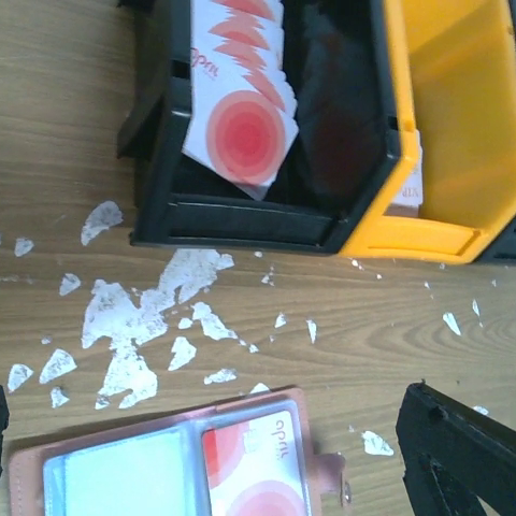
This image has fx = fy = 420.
<question>The red-printed card at pixel (254,472) is on the left or the right of the end effector?</question>
<answer>right</answer>
<question>Vertically, in the tool's frame, how far is it from the tool tip's line to the red-printed card at pixel (254,472)? Answer in cm. Number only. Positive means down.</question>
<answer>12.0</answer>
<question>find the forward offset of the red-printed card at pixel (254,472) from the fingertips along the approach axis
Answer in cm. Number only.</question>
<answer>7.8</answer>
